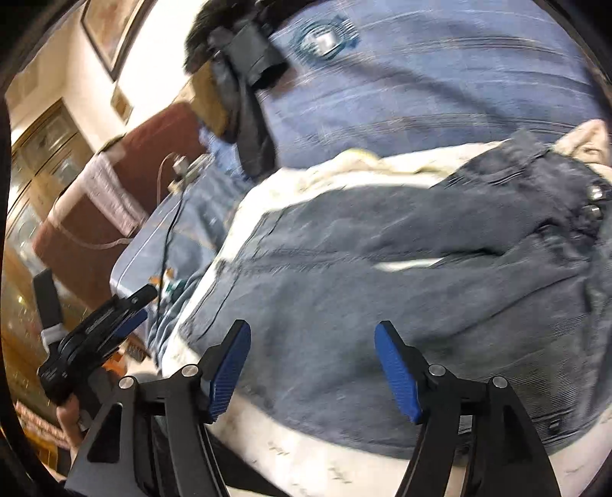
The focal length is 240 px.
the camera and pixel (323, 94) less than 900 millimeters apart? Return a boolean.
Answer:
true
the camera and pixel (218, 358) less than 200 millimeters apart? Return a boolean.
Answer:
true
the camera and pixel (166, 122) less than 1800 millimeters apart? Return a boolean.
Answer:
true
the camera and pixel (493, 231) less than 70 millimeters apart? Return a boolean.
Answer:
false
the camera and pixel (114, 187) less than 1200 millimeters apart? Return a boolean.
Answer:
true
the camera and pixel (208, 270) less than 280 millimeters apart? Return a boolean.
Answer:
false
